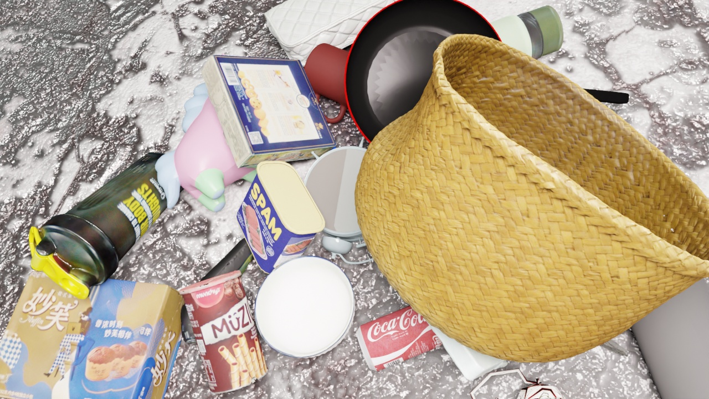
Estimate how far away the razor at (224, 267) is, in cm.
64.9
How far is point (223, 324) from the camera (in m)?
0.547
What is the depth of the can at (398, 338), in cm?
57.6
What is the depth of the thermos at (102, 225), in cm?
65.5
